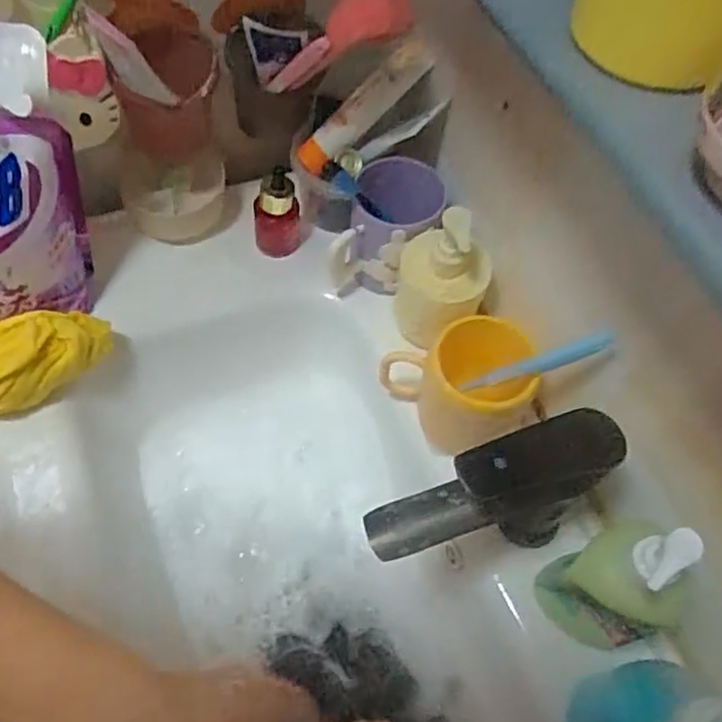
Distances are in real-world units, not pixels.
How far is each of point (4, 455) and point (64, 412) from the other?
0.202 ft

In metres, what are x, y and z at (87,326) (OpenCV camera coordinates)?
(-0.245, -0.031, 0.586)

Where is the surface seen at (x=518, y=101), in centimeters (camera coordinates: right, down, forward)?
(12.4, -20.5, 54.4)

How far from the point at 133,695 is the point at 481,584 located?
1.102ft

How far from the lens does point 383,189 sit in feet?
2.159

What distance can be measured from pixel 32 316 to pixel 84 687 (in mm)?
357

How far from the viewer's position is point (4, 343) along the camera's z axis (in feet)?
1.776

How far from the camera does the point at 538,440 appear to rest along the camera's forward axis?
1.466ft

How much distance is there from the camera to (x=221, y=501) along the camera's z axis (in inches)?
25.21

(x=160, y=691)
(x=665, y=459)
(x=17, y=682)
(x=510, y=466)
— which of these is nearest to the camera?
(x=17, y=682)

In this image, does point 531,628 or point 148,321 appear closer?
point 531,628

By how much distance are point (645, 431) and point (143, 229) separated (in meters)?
0.517

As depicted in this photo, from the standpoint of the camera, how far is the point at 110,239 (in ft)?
2.263

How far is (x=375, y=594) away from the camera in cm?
60.2

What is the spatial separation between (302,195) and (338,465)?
10.94 inches

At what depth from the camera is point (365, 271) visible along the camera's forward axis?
0.666 m

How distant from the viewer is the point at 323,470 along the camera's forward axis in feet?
2.164

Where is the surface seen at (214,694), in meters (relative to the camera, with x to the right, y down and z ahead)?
(-0.078, 0.177, 0.343)

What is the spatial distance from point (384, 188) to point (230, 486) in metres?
0.328

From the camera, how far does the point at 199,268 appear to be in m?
0.692

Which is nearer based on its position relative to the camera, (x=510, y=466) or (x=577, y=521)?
(x=510, y=466)

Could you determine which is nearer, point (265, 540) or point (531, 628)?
point (531, 628)

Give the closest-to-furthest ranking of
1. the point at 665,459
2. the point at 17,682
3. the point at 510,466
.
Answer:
1. the point at 17,682
2. the point at 510,466
3. the point at 665,459
